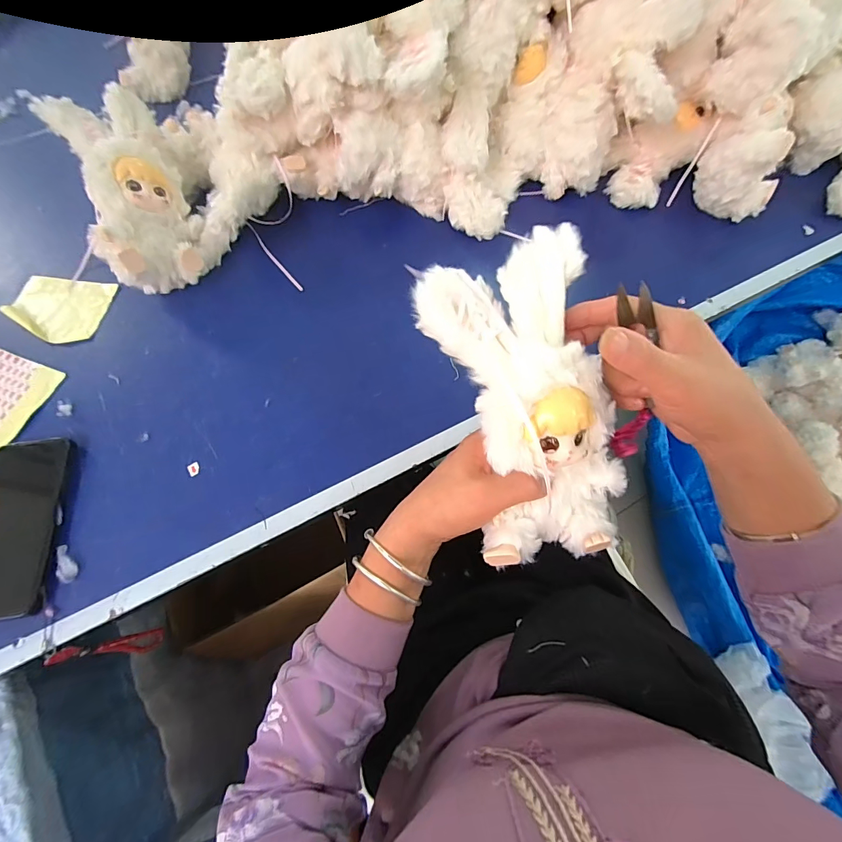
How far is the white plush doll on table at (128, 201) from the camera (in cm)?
45.8
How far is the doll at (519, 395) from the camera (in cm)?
27.7
